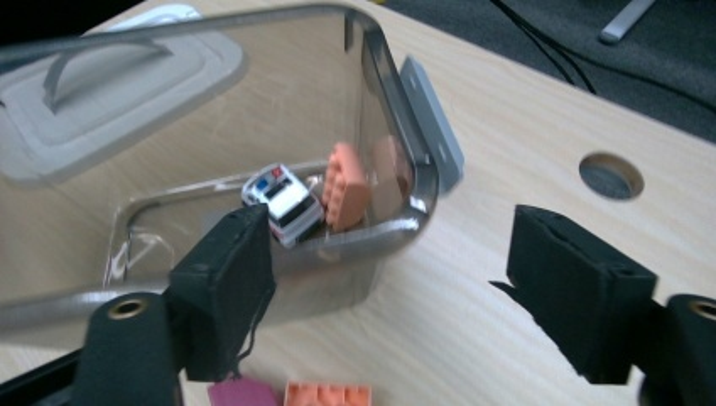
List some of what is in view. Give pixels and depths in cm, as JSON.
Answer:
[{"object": "orange block", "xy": [348, 186], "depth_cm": 23.6}, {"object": "small white toy car", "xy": [282, 202], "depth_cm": 24.6}]

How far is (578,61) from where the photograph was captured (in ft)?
4.351

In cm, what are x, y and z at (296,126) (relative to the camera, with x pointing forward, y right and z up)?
(28.6, -4.7, 6.1)

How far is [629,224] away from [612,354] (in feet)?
0.862

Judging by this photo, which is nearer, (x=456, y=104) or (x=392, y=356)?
(x=392, y=356)

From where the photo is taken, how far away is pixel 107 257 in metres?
0.275

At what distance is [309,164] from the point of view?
1.030 feet

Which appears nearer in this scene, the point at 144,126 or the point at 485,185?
the point at 144,126

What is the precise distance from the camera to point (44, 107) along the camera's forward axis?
0.224m

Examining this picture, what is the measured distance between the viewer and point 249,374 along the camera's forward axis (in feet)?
0.752

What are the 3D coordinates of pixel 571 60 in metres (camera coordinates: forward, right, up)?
(1.326, 0.785, 0.525)

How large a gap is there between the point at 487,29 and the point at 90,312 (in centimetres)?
161.9

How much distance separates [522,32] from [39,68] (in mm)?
1582

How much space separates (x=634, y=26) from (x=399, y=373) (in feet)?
5.779

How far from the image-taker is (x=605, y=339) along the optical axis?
2.65 inches

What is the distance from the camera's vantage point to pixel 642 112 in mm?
1186

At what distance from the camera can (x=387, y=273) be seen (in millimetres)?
261

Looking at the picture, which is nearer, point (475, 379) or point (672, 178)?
point (475, 379)
